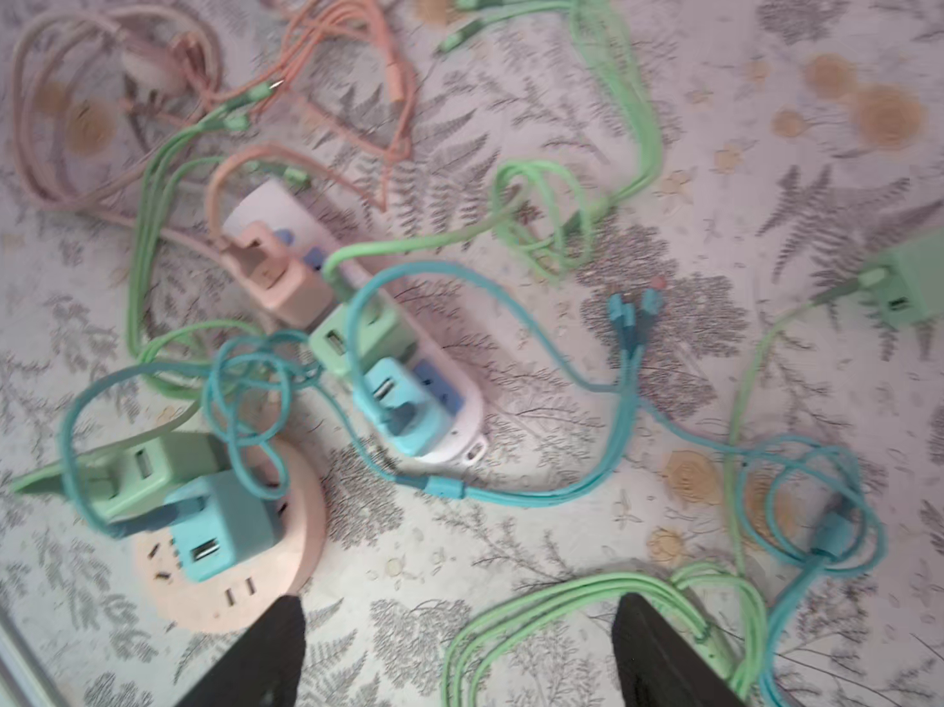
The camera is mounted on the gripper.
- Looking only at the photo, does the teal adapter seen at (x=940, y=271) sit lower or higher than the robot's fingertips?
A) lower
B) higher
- B
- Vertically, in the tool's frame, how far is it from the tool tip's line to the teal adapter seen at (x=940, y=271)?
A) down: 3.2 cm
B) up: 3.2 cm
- B
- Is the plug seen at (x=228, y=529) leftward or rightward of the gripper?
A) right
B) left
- B
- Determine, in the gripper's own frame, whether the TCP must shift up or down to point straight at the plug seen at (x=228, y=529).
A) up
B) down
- B
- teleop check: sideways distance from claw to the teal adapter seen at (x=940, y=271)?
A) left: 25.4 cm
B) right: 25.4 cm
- B
